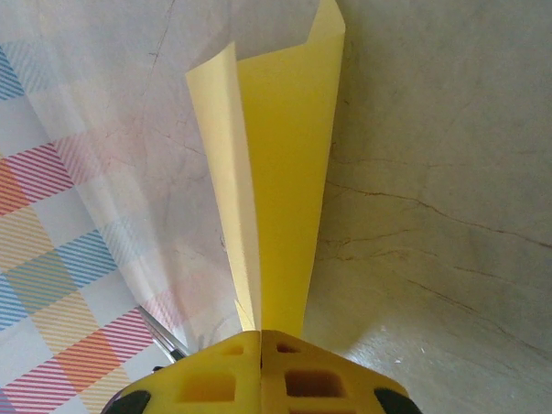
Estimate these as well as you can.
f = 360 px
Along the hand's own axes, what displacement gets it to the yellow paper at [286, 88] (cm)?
0.6 right; 6.3 up; 1.6 forward
